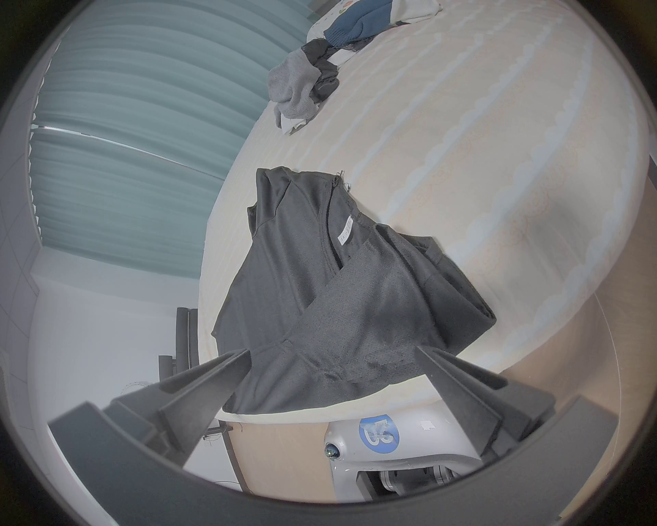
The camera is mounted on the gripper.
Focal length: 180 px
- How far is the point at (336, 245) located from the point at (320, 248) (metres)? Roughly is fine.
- around 0.02 metres
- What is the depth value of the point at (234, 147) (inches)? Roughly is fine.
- around 49 inches
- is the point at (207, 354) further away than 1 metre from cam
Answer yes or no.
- no
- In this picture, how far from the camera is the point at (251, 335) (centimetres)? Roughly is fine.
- around 32 centimetres
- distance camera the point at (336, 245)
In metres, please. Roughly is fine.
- around 0.20 metres
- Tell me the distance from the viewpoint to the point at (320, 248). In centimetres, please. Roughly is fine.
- around 21 centimetres
